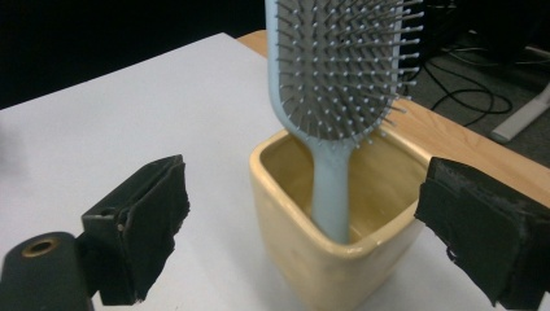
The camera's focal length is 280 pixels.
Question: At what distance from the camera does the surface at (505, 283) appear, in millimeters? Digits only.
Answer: 61

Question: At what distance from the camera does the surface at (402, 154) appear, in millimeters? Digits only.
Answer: 161

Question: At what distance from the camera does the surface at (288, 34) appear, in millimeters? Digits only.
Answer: 134

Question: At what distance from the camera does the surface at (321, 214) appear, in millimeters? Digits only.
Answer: 173

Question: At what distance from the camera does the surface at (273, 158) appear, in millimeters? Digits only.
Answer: 169

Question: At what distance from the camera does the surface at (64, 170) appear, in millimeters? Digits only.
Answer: 310

